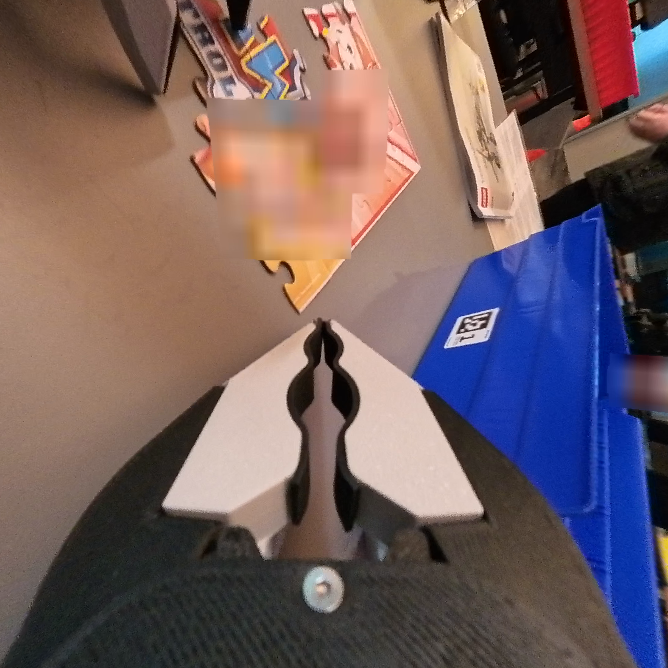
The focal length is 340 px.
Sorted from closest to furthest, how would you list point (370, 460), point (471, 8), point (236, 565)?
1. point (236, 565)
2. point (370, 460)
3. point (471, 8)

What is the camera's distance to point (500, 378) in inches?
7.08

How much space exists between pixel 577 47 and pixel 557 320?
5.117ft

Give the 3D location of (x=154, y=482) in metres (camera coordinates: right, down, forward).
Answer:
(-0.036, 0.030, 0.066)

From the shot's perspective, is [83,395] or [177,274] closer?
[83,395]

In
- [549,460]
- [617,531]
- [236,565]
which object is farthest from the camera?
[617,531]

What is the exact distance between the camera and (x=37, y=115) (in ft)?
0.33

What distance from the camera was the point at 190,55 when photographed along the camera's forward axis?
145 millimetres

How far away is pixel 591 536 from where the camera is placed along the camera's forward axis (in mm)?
266

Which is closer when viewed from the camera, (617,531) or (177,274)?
(177,274)

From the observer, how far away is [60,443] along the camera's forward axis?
0.09 m

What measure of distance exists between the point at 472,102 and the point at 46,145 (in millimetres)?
434

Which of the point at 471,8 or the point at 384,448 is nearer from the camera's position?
the point at 384,448

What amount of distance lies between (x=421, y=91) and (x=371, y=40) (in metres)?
0.07

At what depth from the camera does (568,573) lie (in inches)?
2.14

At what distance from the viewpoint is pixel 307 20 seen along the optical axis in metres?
0.21

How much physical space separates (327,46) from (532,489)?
0.846ft

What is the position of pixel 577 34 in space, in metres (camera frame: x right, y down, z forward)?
(0.802, -0.980, 1.213)

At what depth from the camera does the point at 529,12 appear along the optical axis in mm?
1326

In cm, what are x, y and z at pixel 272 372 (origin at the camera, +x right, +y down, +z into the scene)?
(-1.8, 1.2, 10.0)

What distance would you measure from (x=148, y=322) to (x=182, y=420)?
0.160ft

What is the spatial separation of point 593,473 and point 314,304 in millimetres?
130

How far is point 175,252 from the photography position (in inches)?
4.96
